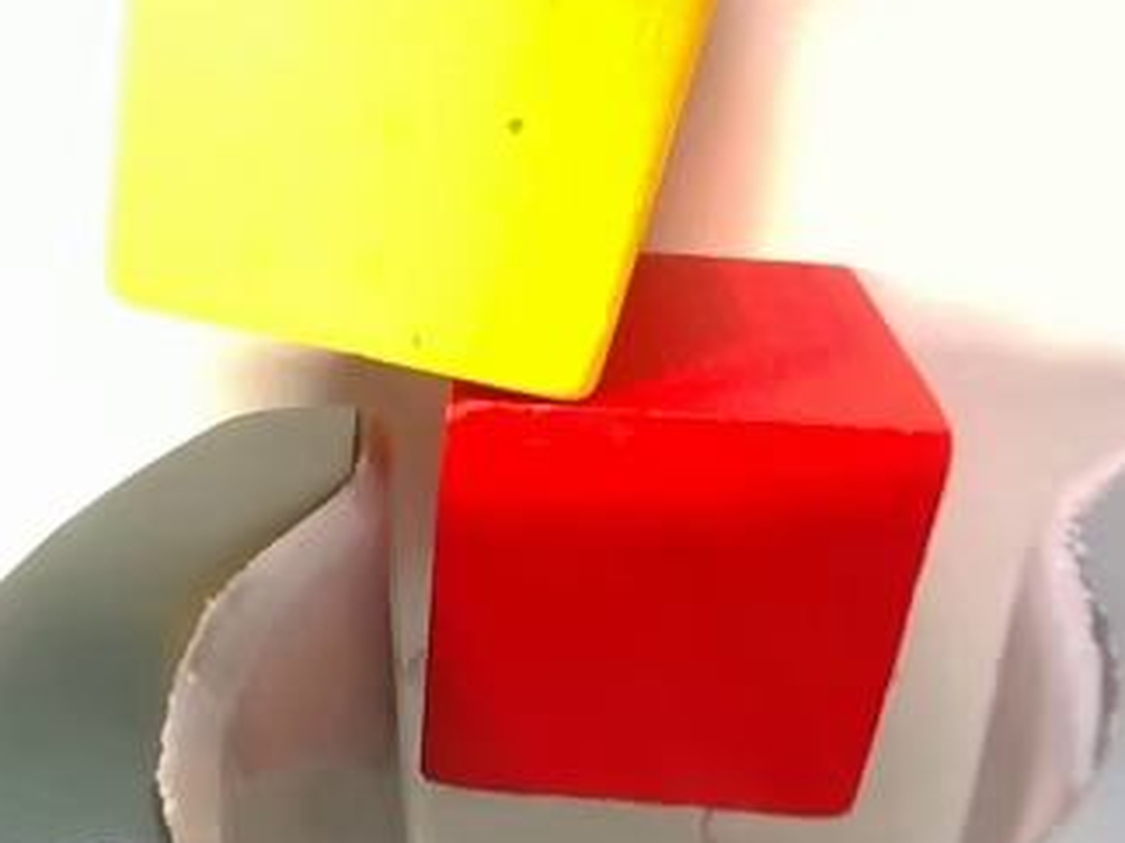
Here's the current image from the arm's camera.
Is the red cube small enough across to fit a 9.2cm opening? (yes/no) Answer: yes
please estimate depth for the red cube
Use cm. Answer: 10.7
